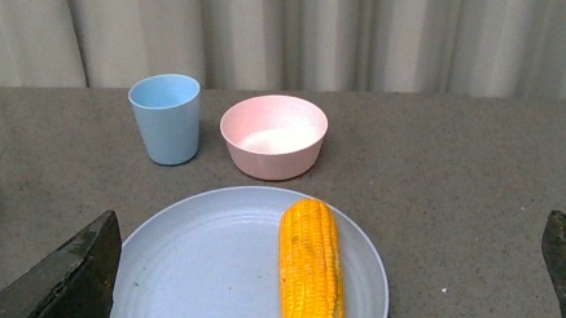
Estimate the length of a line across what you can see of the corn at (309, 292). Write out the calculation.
Physical size: about 4.6 cm
Edge pixels: (282, 294), (344, 290)
Apparent size = sqrt((344 - 282)^2 + (294 - 290)^2) = 62 px
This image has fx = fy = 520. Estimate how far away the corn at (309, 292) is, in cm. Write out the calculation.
Distance = focal length * physical size / apparent size = 520 * 4.6 / 62 = 38.6 cm
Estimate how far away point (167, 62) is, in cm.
72.3
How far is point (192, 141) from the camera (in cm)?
58.3
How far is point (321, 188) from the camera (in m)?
0.544
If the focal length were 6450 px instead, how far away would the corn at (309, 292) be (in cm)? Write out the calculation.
Distance = focal length * physical size / apparent size = 6450 * 4.6 / 62 = 478.5 cm
